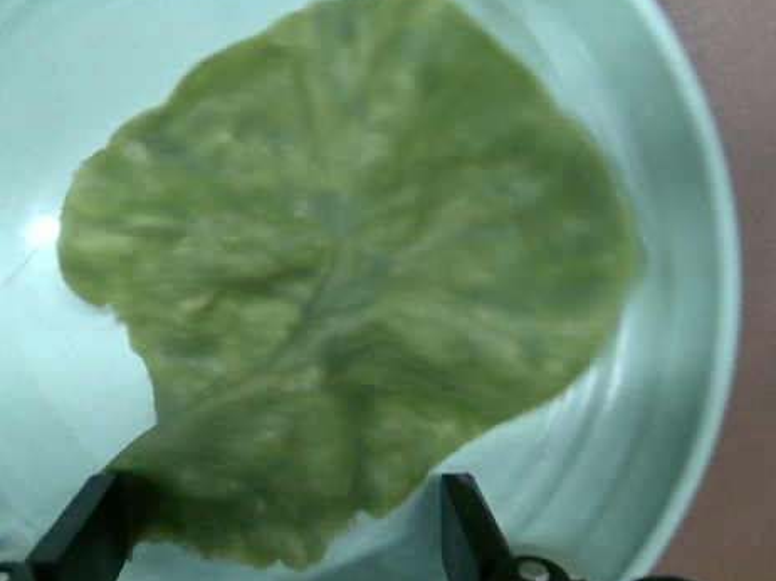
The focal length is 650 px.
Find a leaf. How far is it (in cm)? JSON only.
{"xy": [360, 249], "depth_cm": 14.6}
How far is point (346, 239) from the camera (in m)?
0.146
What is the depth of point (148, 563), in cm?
15.5
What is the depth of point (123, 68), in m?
0.153
